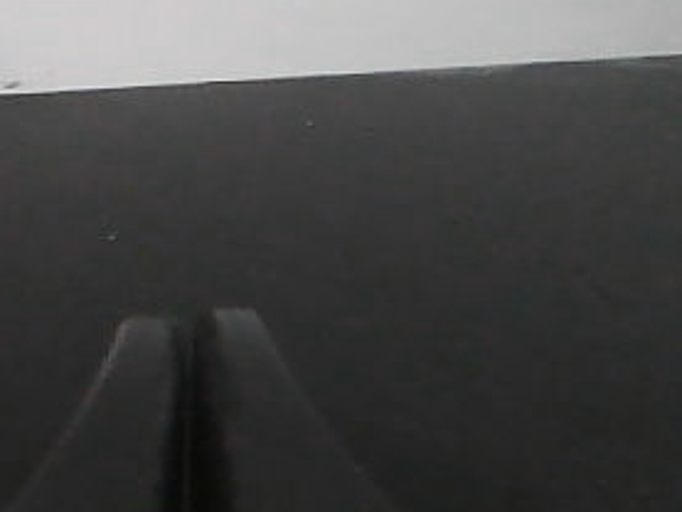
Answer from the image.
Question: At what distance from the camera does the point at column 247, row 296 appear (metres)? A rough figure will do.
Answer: approx. 0.71 m

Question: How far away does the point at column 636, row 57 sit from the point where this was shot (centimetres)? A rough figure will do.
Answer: approx. 126 cm

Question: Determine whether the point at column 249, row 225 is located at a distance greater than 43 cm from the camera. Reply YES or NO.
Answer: YES

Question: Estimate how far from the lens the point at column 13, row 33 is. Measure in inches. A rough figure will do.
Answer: approx. 38 in

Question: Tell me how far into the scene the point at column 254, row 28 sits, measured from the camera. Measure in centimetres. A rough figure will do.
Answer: approx. 107 cm

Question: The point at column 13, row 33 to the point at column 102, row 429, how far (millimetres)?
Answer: approx. 935 mm

